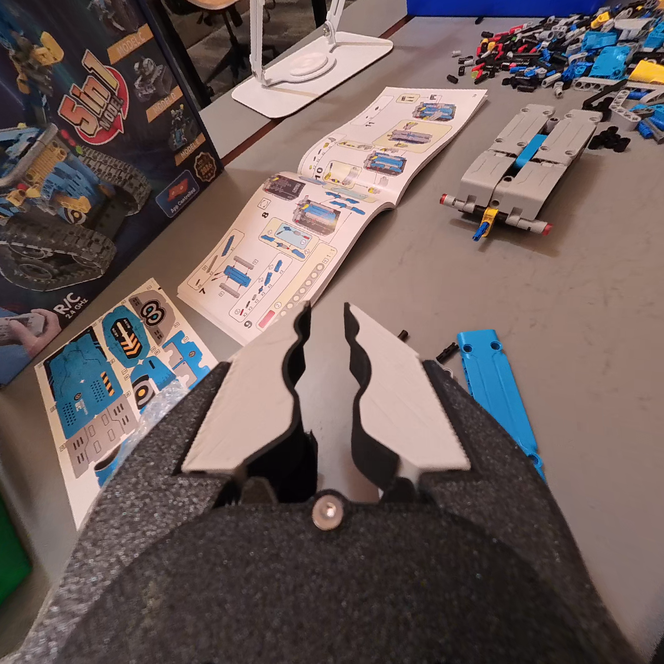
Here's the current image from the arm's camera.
Range to the sticker sheet @ (104, 377)? Round it.
Answer: 0.23m
Depth to the long blue panel @ (497, 388), please. Round it.
Answer: 0.16m
Tell me the distance from the viewpoint to the printed box @ (72, 162). Round it.
Answer: 0.23m
Need depth of the grey assembly @ (521, 168) from the camera. Round it.
Answer: 0.20m
Give me the direct distance from the long blue panel @ (497, 388) to the printed box @ (72, 162). Round it.
Answer: 0.36m
What's the depth of point (569, 312) in this frame? Round it.
Answer: 0.18m
Does the open instruction booklet @ (323, 215) lie farther from the camera than point (555, 362)?
Answer: Yes
